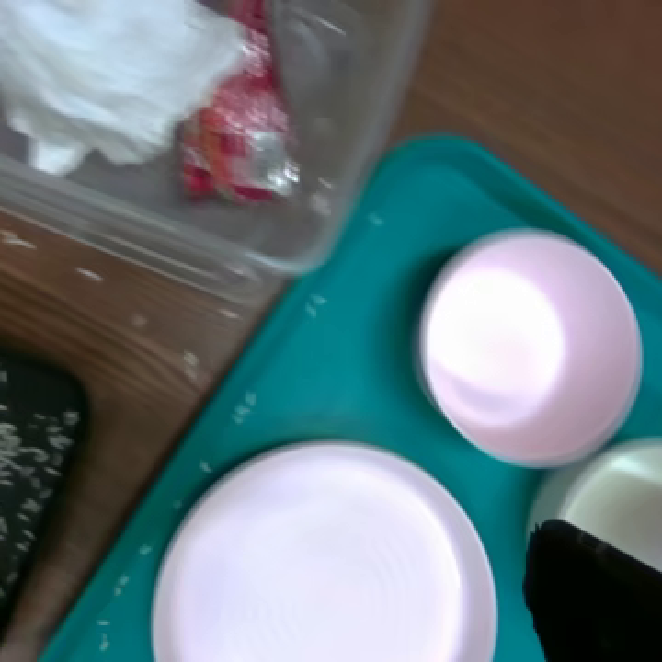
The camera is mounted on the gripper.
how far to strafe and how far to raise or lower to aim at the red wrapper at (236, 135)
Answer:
left 0.5 cm, up 2.6 cm
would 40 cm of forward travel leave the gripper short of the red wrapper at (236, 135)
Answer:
no
